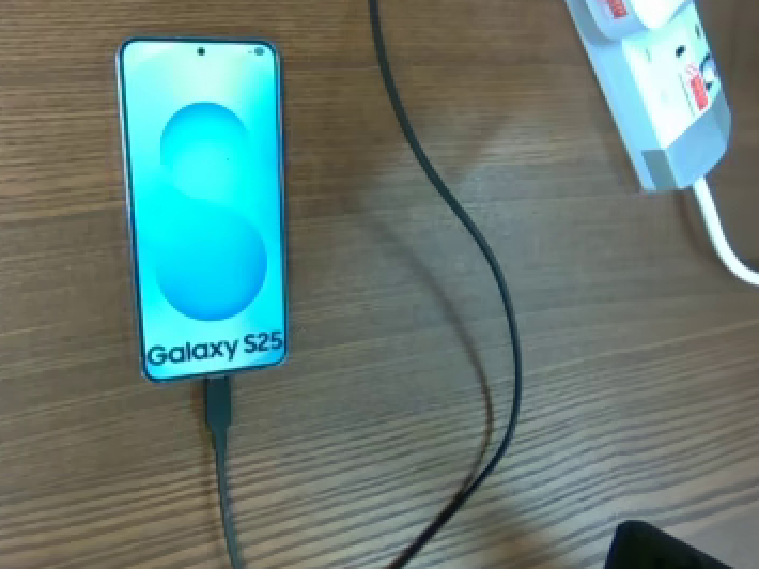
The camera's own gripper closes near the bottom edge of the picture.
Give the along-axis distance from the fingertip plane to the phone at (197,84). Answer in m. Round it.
0.23
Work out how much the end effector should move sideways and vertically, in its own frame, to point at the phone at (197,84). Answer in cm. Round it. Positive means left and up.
[3, 3]
